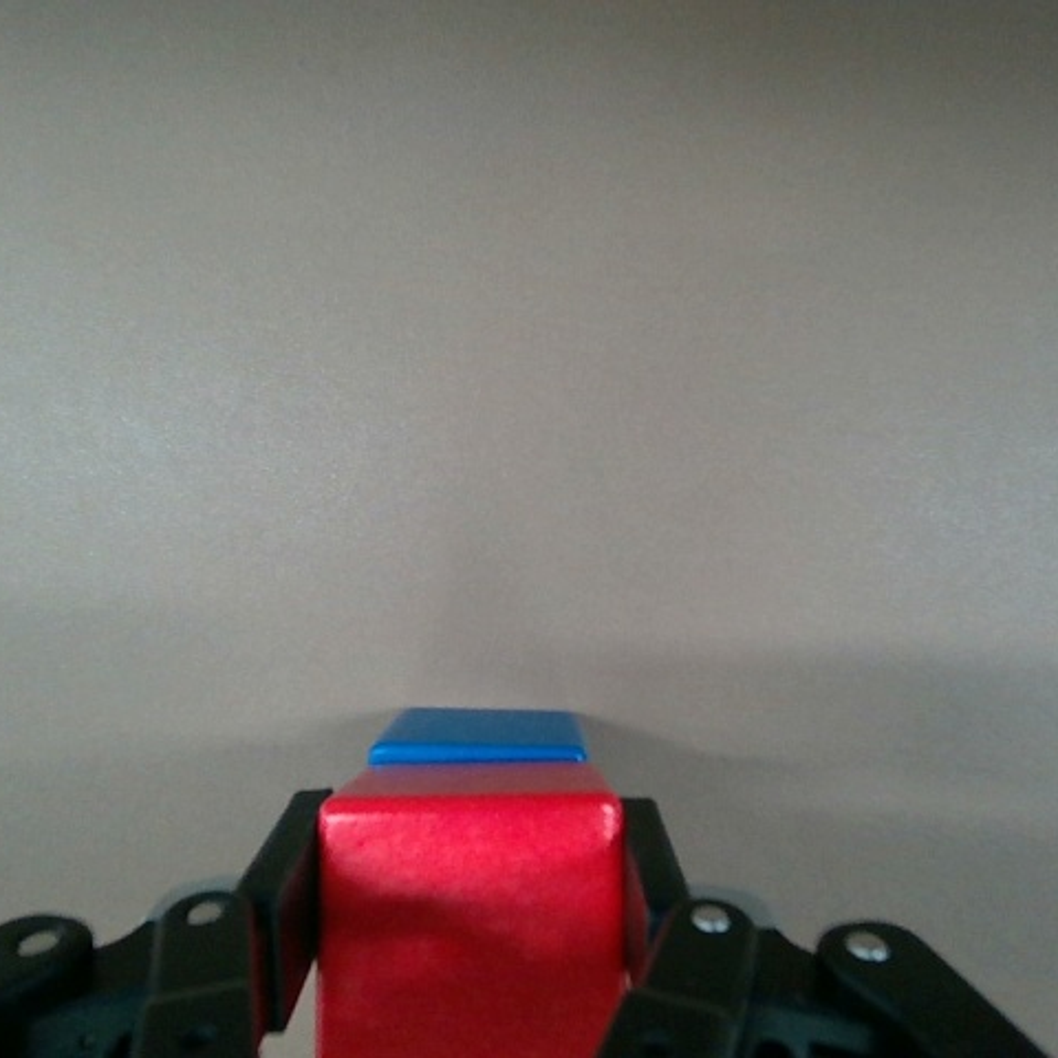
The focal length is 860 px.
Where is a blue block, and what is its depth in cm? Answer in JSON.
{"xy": [424, 737], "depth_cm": 19.9}
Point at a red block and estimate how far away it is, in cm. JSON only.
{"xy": [472, 880], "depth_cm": 14.2}
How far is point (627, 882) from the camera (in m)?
0.140
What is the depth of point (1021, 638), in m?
0.237
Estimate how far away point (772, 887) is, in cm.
23.5
